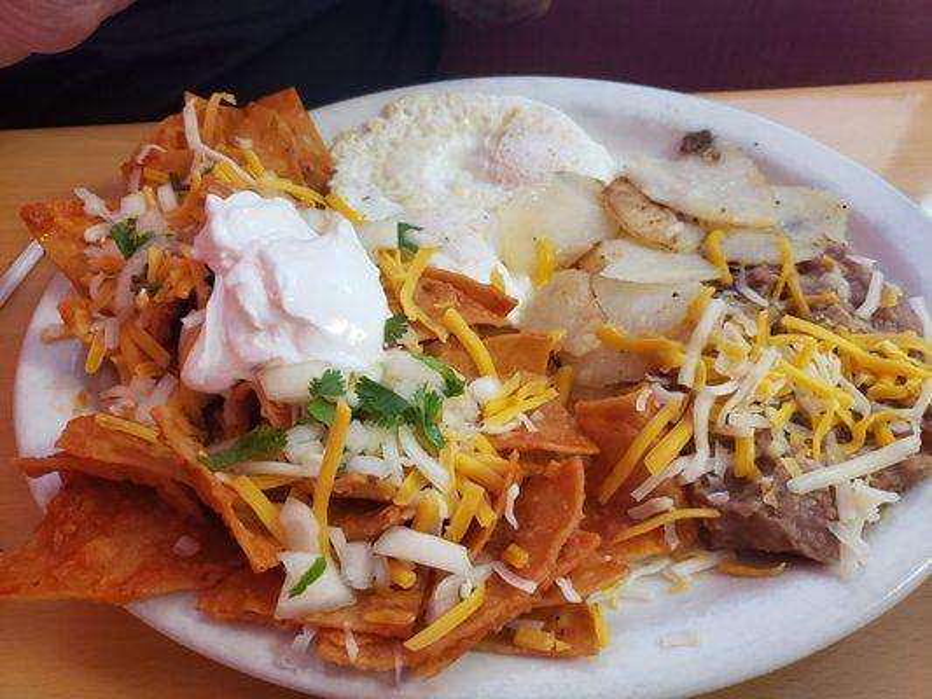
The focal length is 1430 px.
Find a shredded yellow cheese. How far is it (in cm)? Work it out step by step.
Location: (329, 470)
Endpoints: (320, 551), (341, 399)
Size in pixels = √((341 - 320)² + (551 - 399)²) = 153 px
True size ≈ 4.2 cm
Depth = focal length × true size / size in pixels = 1430 × 4.2 / 153 = 39.3 cm
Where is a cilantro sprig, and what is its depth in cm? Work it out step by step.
Location: (403, 409)
Endpoints: (357, 392), (439, 427)
Size in pixels = √((439 - 357)² + (427 - 392)²) = 89 px
True size ≈ 2.5 cm
Depth = focal length × true size / size in pixels = 1430 × 2.5 / 89 = 40.2 cm
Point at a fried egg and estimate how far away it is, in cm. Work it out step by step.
Location: (460, 152)
Endpoints: (338, 166), (600, 145)
Size in pixels = √((600 - 338)² + (166 - 145)²) = 263 px
True size ≈ 10.3 cm
Depth = focal length × true size / size in pixels = 1430 × 10.3 / 263 = 56.0 cm
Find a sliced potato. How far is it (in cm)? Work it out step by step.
Location: (709, 186)
Endpoints: (625, 168), (773, 201)
Size in pixels = √((773 - 625)² + (201 - 168)²) = 152 px
True size ≈ 5.5 cm
Depth = focal length × true size / size in pixels = 1430 × 5.5 / 152 = 51.7 cm
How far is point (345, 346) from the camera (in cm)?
41.2
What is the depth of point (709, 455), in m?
0.42
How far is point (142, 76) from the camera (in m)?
0.62
